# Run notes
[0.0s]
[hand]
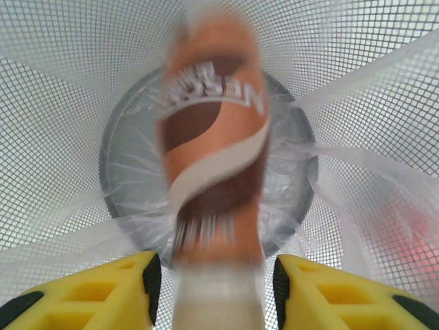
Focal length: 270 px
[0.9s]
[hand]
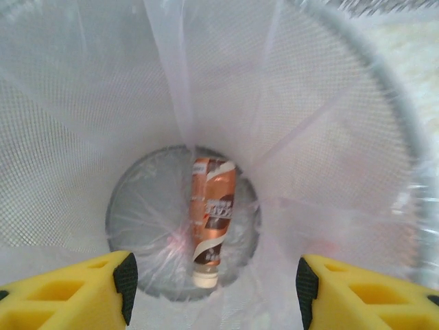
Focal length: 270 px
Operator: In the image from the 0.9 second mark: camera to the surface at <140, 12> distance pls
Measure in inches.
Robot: Somewhere near 6.5 inches.
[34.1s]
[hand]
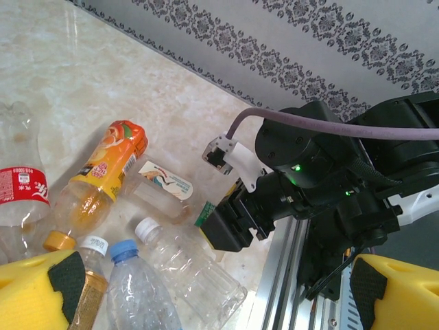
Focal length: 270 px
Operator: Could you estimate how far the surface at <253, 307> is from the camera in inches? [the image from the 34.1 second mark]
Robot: Looks like 14.6 inches.
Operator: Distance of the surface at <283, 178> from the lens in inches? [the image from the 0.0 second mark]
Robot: About 10.9 inches from the camera.
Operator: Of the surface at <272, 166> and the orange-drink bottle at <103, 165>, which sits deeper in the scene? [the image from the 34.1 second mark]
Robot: The farther one is the orange-drink bottle at <103, 165>.
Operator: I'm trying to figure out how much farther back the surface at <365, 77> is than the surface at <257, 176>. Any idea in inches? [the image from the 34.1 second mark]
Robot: 9.9 inches, approximately.
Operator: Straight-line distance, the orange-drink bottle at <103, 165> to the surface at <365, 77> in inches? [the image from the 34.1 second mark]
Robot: Estimated: 21.5 inches.
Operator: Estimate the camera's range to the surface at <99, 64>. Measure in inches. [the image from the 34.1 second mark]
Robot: The camera is 21.4 inches from the surface at <99, 64>.
